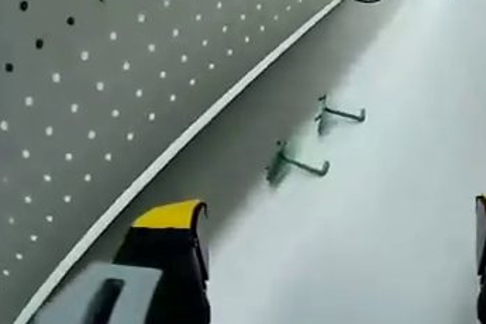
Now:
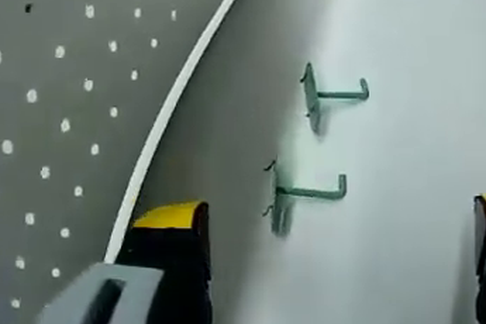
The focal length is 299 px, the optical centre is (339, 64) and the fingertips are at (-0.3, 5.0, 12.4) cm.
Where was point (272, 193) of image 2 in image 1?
[276, 158]
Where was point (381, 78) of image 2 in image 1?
[379, 110]
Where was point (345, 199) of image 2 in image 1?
[326, 176]
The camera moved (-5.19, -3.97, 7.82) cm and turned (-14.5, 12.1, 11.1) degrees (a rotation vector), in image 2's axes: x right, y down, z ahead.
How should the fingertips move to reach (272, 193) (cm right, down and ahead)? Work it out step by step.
Same point in image 1: (276, 158)
Lens distortion: large, but it mostly cancels out here
Corrected for the turn = (276, 158) rotated by (14.5, -12.1, -11.1) degrees = (224, 99)
Shift in y = 99 - 193 = -94 px
Pixels from centre = 99 - 64 = 35 px
Depth = (focal length · move down - pixels from centre · move ahead) / shift = (299 · (-3.97) - 35 · 7.82) / (-94) = (-1187.03 - 273.7) / (-94) = -1460.73 / (-94) = 15.5 cm
Right of the camera ≈ -3.8 cm
Down from the camera ≈ 7.3 cm
From the fingertips = (right, down, depth) - fingertips = (-3.8, 7.3, 15.5) - (-0.3, 5.0, 12.4) = (-3.5, 2.3, 3.1) cm
Between the fingers? no
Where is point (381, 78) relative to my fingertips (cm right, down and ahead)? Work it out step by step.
Same point in image 1: (379, 110)
Lens distortion: small
Corrected for the turn = (379, 110) rotated by (14.5, -12.1, -11.1) degrees = (316, 32)
Shift in x = 316 - 381 = -65 px
Pixels from centre = 316 - 339 = -23 px
Depth = (focal length · move right - pixels from centre · move ahead) / shift = (299 · (-5.19) - (-23) · 7.82) / (-65) = (-1551.81 - (-179.86)) / (-65) = -1371.95 / (-65) = 21.1 cm
Right of the camera = (x - centre x) · depth / focal length = (381 - 339) · 21.1 / 299 = 3.0 cm
Down from the camera = (y - centre y) · depth / focal length = (78 - 64) · 21.1 / 299 = 1.0 cm
From the fingertips = (right, down, depth) - fingertips = (3.0, 1.0, 21.1) - (-0.3, 5.0, 12.4) = (3.3, -4.0, 8.7) cm
Between the fingers? no
